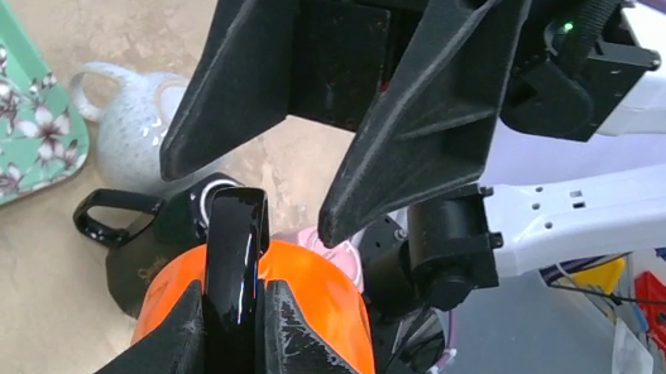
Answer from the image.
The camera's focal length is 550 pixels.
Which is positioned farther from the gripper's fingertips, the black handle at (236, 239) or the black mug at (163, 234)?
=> the black mug
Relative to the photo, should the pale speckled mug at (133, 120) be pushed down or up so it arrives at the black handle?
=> down
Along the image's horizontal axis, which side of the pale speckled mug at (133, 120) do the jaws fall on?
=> right
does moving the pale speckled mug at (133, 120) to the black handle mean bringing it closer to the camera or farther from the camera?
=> closer
